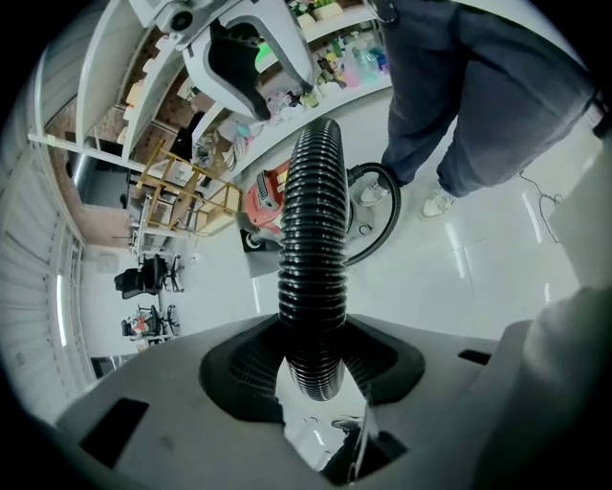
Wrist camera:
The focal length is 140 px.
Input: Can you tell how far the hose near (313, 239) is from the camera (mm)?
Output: 77 mm.
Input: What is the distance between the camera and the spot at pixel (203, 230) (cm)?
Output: 119.9 cm.
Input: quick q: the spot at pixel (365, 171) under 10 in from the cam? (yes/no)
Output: No.
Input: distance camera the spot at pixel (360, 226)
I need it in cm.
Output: 59.8 cm.
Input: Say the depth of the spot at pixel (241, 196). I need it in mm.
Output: 1177 mm.
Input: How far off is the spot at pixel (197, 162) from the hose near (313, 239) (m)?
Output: 1.433 m.
